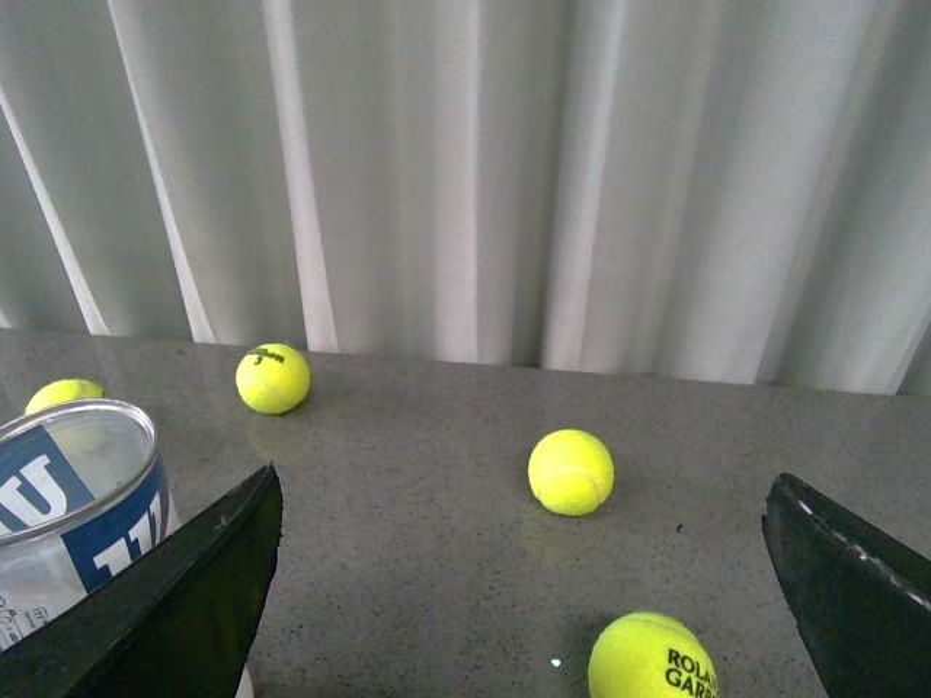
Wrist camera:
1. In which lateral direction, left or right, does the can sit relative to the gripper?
left
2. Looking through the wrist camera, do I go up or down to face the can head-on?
down
